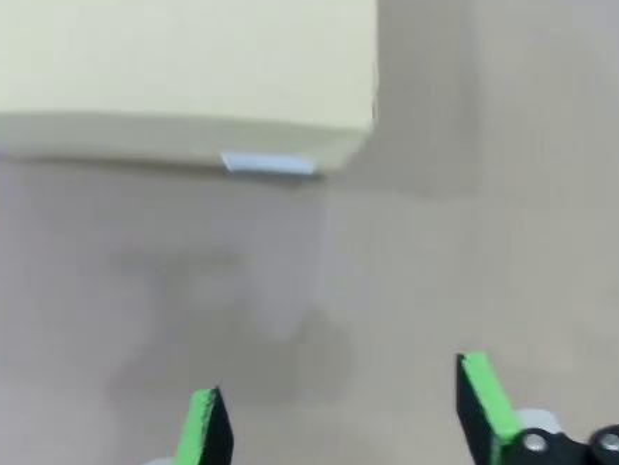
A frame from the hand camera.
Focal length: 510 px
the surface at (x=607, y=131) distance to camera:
14.7 in.
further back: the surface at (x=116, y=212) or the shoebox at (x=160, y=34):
The surface at (x=116, y=212).
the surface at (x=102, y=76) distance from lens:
7.9 in.
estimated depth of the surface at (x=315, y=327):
12.9 in.
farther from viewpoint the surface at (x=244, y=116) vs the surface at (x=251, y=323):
The surface at (x=251, y=323).
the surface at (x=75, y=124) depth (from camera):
8.6 in.
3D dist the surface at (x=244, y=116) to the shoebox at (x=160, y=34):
2.1 in.
